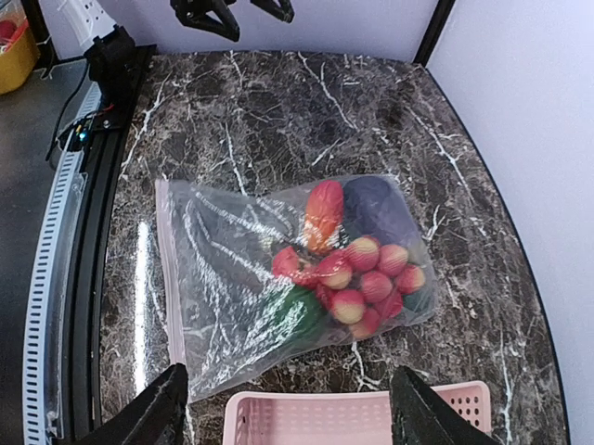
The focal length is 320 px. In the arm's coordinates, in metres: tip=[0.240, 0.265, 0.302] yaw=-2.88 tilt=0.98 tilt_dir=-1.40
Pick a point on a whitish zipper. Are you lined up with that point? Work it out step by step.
Whitish zipper: at (169, 278)
Spot straight below the gripper: (256, 388)
Offset right in the image ~ -0.122 m
Offset up in the image ~ 0.133 m
Image right, in the arm's axes = (cos(yaw), sin(yaw)) = (cos(-2.88), sin(-2.88)) = (-0.966, -0.259)
Image up, in the arm's axes = (-sin(yaw), cos(yaw)) = (0.259, -0.966)
Move = offset right * image right + offset up * image up = -0.122 * (-0.966, -0.259) + 0.133 * (0.259, -0.966) = (0.152, -0.097) m
Goal = tip + move = (0.240, 0.265) + (0.152, -0.097) = (0.392, 0.168) m
Distance to move = sqrt(0.152**2 + (-0.097)**2) = 0.180 m
Lined up (within 0.02 m)? 0.180 >= 0.02, so no
